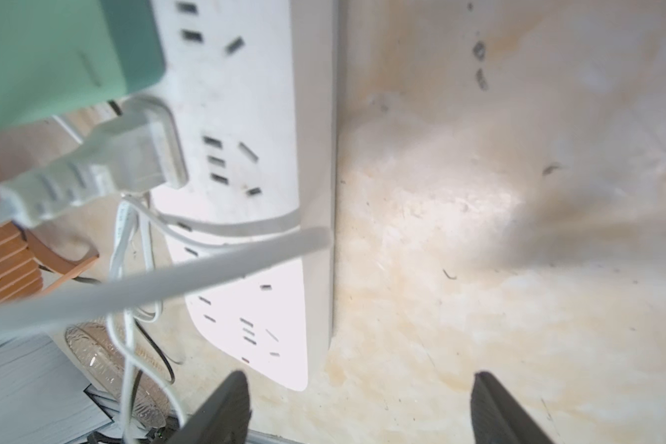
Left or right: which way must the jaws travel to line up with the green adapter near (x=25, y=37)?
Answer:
Left, no doubt.
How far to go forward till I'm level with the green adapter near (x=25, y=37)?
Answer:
0.3 in or so.
